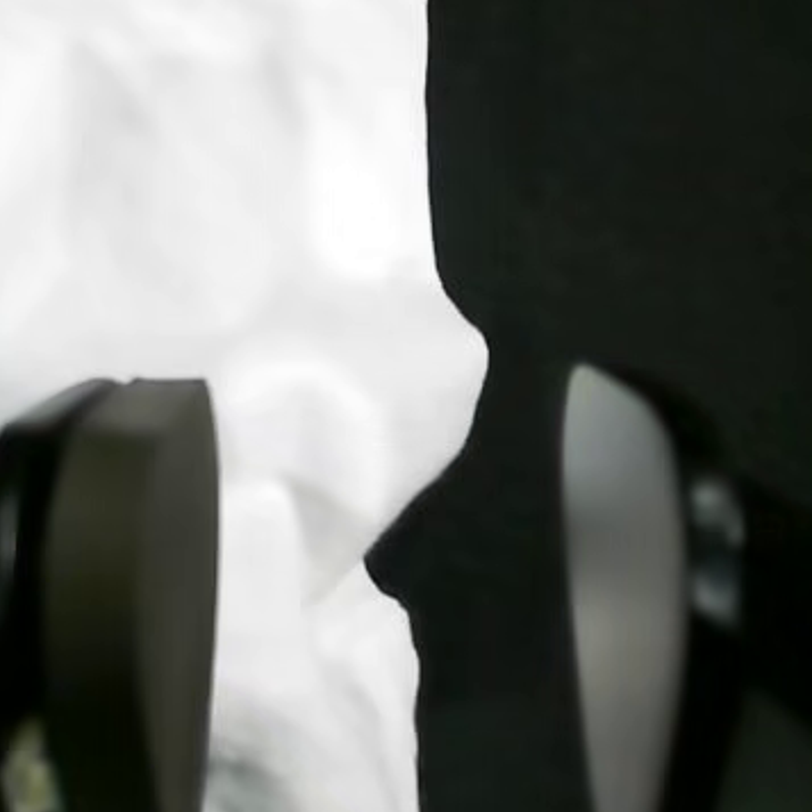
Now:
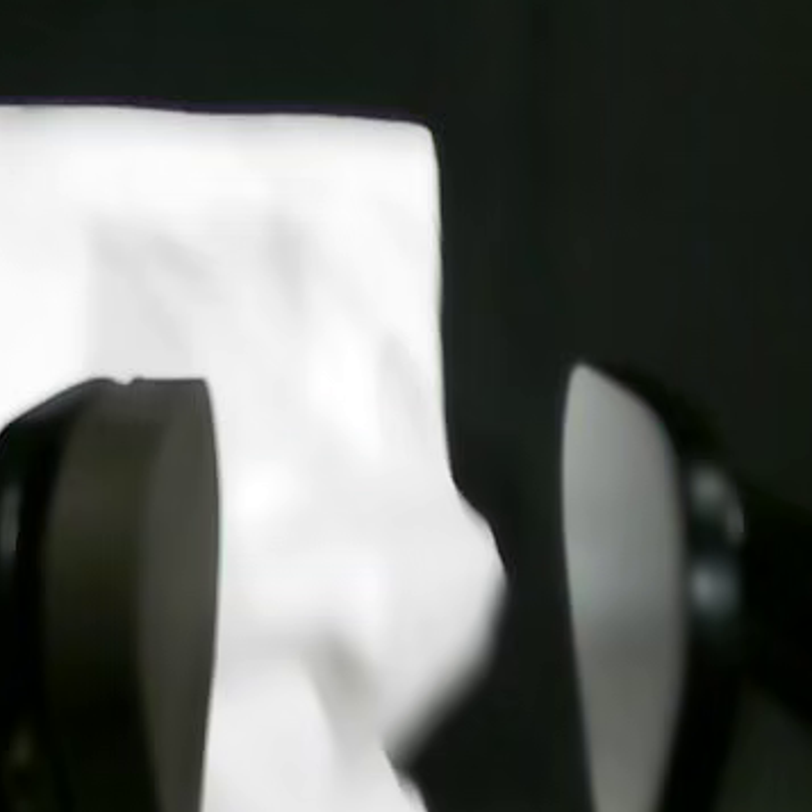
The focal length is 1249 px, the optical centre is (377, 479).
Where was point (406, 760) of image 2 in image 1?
[389, 580]
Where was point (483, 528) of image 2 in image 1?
[470, 327]
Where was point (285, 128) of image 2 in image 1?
out of view
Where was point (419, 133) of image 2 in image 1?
out of view
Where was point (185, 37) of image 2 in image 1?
out of view
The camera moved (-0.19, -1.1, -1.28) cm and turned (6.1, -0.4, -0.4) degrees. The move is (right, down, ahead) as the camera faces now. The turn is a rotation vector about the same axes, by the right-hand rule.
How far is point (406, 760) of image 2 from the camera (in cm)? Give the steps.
Match in image 1: (389, 580)
Lens distortion: small
Without the rotation = (389, 580) rotated by (-6.1, 0.4, 0.4) degrees = (397, 716)
Parallax in y = 716 - 760 = -44 px
Pixels from centre = 716 - 479 = 237 px
Depth = (focal length * move down - pixels from centre * move ahead) / parallax = (1249 * (-1.1) - 237 * (-1.28)) / (-44) = (-1373.9 - (-303.36)) / (-44) = -1070.54 / (-44) = 24.3 cm
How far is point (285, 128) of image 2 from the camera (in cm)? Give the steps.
Match in image 1: out of view, so can't triangulate
Depth: about 25.4 cm
